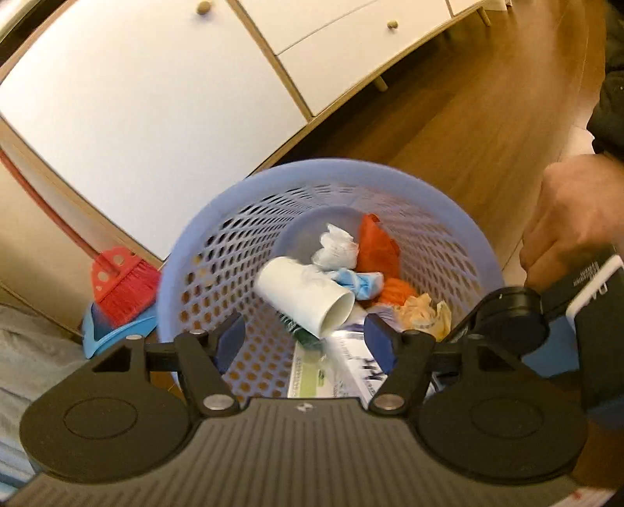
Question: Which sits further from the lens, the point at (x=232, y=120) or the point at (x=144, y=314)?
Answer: Depth comparison of the point at (x=144, y=314) and the point at (x=232, y=120): the farther is the point at (x=144, y=314).

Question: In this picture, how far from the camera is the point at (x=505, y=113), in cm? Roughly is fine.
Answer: The depth at the point at (x=505, y=113) is 39 centimetres.

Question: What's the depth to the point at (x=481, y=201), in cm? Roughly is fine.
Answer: The estimated depth of the point at (x=481, y=201) from the camera is 34 centimetres.

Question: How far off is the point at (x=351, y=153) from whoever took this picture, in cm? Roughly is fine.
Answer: In this image, the depth of the point at (x=351, y=153) is roughly 54 centimetres.

